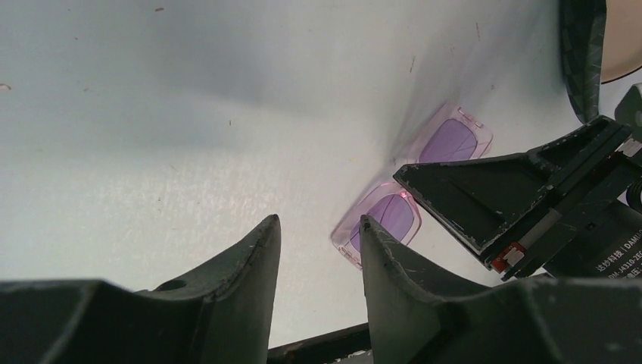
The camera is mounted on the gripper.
Of the spot at pixel x=249, y=150 and the spot at pixel x=28, y=202, which lies nearer to the camera? Tell me briefly.
I'd say the spot at pixel x=28, y=202.
Please report how much more distance separates the camera from the spot at pixel x=543, y=53 than from the spot at pixel x=201, y=201. Report lengths in centimeters. Tell me briefly.
It's 12.5cm deeper.
What's the range from the camera to the spot at pixel x=252, y=58 in centimeters? Tell me briefly.
I'd estimate 15.8cm.
How much is the distance from the spot at pixel x=420, y=258 to the spot at pixel x=252, y=58 in centimeters? Tell me briefly.
Around 12.2cm, point to point.
What is the distance between the camera and the spot at pixel x=435, y=202 in centimeters? Tell me briefly.
It's roughly 20.9cm from the lens.
Let me know the depth of the spot at pixel x=420, y=258. Report lengths in centimeters. Tell me briefly.
That's 9.4cm.
Distance from the spot at pixel x=543, y=53 to the spot at pixel x=435, y=202 in centimeters? Tell me briefly.
Close to 20.9cm.
